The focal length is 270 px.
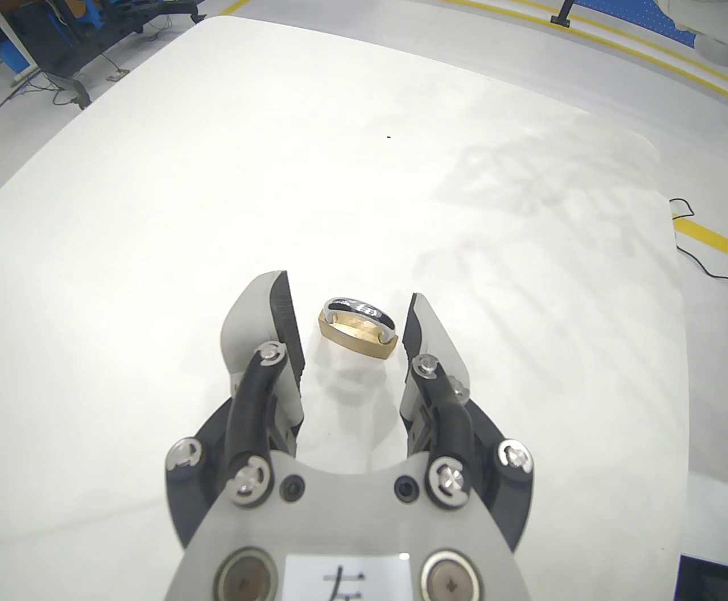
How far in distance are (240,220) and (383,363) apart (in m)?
0.152

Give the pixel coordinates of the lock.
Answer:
[356,334]

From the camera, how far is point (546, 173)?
241mm

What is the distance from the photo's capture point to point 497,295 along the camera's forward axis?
0.191 metres

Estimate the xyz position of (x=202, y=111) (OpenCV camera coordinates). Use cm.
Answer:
(-15.1, -18.8, 25.9)

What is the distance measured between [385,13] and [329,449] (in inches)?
107.47

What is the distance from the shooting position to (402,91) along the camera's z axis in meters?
0.277

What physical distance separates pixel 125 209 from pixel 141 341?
120mm

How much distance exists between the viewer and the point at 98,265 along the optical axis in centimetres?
19.2

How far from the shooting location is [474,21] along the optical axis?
1787 mm

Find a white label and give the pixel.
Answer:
[341, 578]

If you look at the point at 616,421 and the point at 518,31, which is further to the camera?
the point at 518,31

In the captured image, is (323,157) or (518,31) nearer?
(323,157)

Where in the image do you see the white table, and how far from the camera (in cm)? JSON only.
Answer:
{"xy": [227, 169], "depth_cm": 22.9}

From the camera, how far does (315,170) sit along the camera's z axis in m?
0.230

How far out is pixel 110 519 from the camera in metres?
0.134

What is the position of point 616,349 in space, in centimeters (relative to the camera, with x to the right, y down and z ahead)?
(18.4, 3.4, 18.0)

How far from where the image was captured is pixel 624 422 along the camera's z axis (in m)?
0.161

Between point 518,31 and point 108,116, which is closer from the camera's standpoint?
point 108,116

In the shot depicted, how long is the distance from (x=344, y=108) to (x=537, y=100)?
0.219 m
